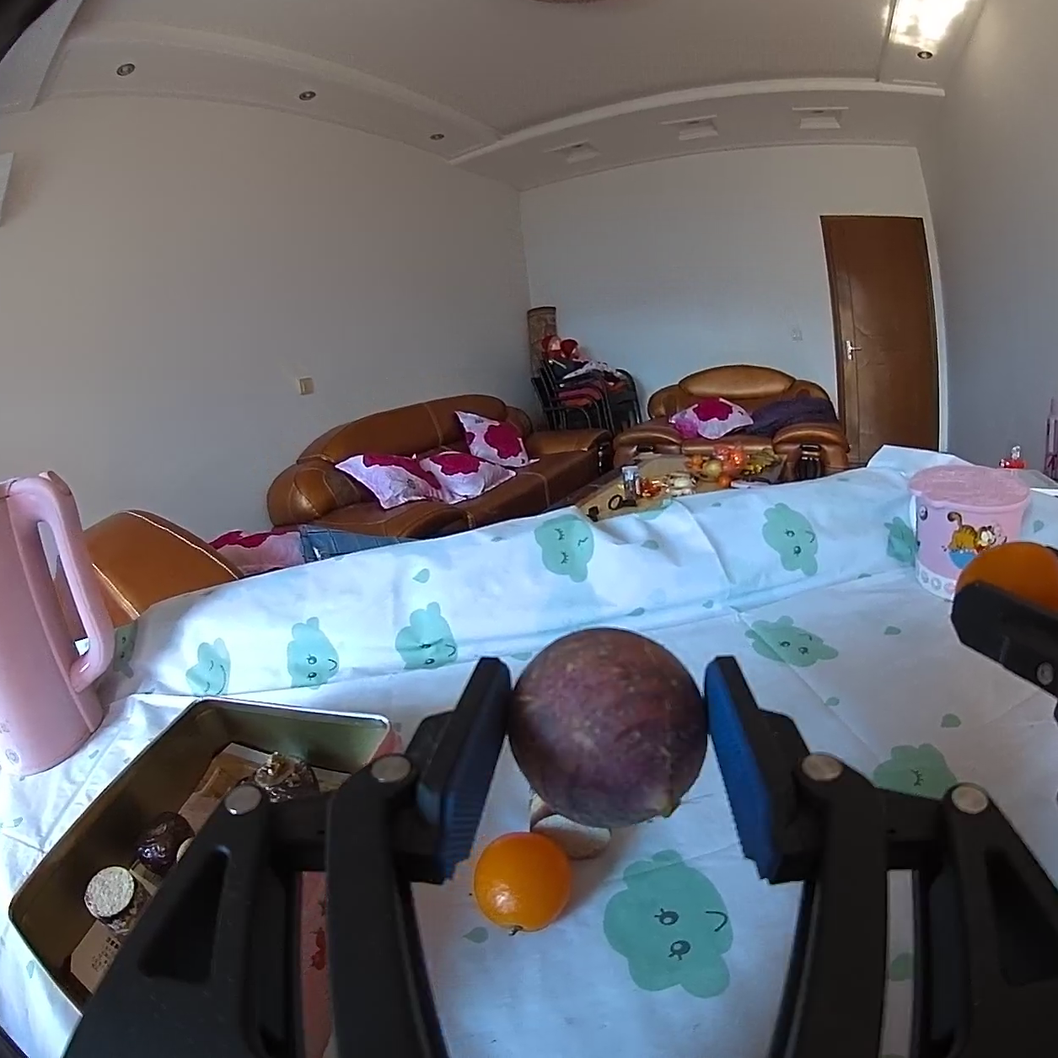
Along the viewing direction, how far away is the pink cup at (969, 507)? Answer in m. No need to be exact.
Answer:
0.29 m
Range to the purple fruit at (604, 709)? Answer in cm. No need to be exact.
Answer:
10 cm
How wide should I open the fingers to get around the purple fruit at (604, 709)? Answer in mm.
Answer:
43 mm
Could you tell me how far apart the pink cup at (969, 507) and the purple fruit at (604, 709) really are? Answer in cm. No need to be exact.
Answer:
32 cm
